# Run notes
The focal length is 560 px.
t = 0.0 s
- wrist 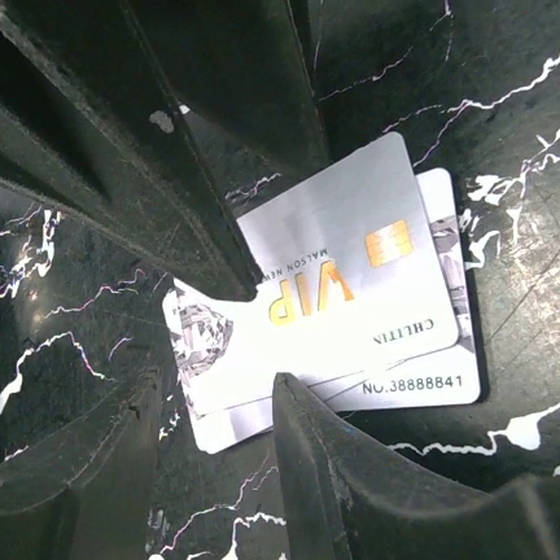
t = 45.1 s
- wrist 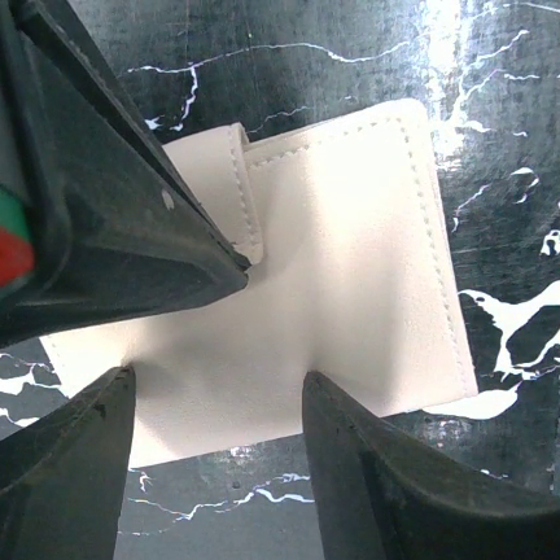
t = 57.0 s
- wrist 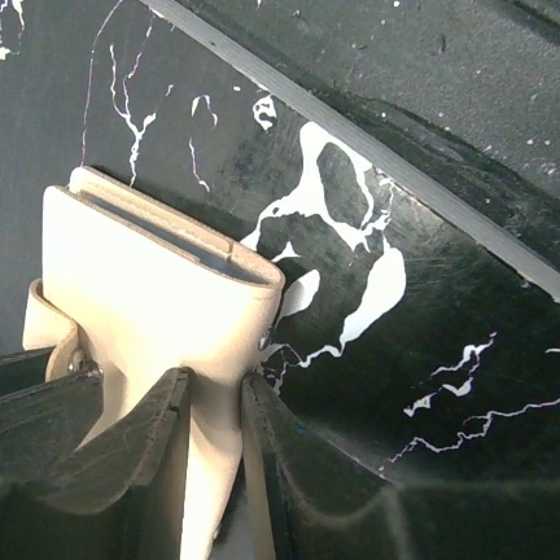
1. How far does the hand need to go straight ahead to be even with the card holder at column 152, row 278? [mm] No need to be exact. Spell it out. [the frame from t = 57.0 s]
Seventeen millimetres
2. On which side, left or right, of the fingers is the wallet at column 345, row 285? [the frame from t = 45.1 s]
Right
